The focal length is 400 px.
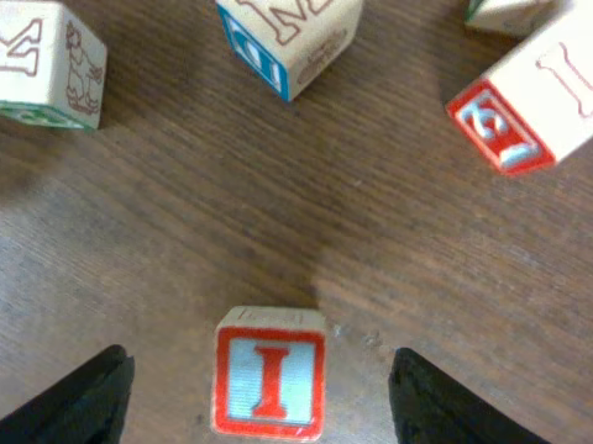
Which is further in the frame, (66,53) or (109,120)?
(109,120)

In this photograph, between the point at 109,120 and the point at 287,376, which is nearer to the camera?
the point at 287,376

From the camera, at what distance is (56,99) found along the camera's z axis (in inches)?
4.43

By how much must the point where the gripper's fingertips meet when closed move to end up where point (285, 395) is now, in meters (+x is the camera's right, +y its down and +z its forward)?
(0.006, 0.012, 0.013)

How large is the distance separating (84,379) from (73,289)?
80 mm

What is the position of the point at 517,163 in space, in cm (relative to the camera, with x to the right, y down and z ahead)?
(6.7, -1.8, 12.9)

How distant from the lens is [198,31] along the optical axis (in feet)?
0.471

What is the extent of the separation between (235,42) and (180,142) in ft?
0.128

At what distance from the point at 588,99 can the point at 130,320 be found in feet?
0.505

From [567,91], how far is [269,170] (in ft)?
0.287

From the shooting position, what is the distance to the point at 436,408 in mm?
74

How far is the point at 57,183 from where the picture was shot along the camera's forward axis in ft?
0.461

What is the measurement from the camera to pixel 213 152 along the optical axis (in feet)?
0.465

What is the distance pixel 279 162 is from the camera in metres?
0.142

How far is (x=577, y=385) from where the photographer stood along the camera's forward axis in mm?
140

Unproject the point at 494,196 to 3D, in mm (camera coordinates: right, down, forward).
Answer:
(67, -9, 143)

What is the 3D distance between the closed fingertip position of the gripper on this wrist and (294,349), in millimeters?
16

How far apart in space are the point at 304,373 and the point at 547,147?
0.088 meters

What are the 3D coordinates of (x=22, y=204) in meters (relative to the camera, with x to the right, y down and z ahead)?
(-0.102, -0.007, 0.140)

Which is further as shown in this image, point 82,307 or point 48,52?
point 82,307

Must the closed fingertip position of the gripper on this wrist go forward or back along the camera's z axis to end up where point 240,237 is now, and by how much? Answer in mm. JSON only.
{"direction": "forward", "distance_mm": 46}

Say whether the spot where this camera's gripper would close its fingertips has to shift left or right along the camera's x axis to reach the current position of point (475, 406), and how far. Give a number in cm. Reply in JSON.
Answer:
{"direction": "right", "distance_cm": 3.9}

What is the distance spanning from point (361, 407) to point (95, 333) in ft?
0.319

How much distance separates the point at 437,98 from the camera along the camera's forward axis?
0.144 meters

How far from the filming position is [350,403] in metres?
0.139
